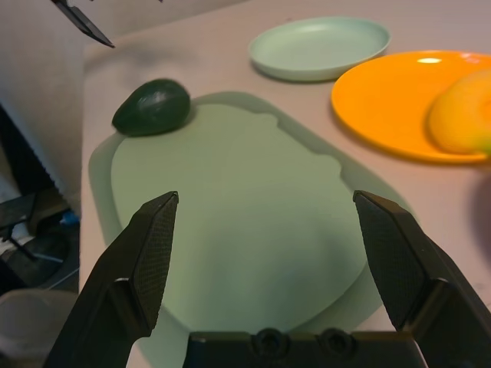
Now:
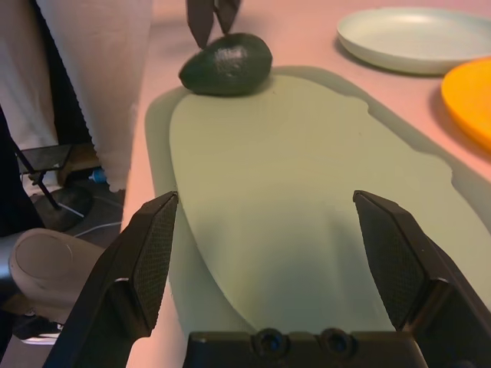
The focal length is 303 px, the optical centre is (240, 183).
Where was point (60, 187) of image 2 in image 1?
[32, 237]
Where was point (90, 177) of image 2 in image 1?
[61, 221]
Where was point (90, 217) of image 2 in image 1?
[69, 261]
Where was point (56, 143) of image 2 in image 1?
[19, 195]
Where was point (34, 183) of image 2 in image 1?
[4, 240]
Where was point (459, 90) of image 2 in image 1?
[347, 93]
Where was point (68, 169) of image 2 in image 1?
[37, 218]
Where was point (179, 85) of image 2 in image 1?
[115, 132]
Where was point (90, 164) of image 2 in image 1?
[59, 208]
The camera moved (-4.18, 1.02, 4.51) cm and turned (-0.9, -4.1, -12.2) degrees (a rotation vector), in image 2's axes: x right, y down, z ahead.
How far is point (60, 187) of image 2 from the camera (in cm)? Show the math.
In image 1: (32, 237)
Lens distortion: small
With the camera's turn undone = (32, 237) rotated by (0.9, 4.1, 12.2) degrees = (57, 189)
Shift in x = 57 - 60 = -3 px, too small to triangulate
Depth ~ 120.9 cm
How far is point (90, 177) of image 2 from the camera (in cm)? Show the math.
In image 1: (61, 221)
Lens distortion: small
With the camera's turn undone = (61, 221) rotated by (0.9, 4.1, 12.2) degrees = (86, 180)
Shift in x = 86 - 90 = -4 px, too small to triangulate
Depth ~ 127.1 cm
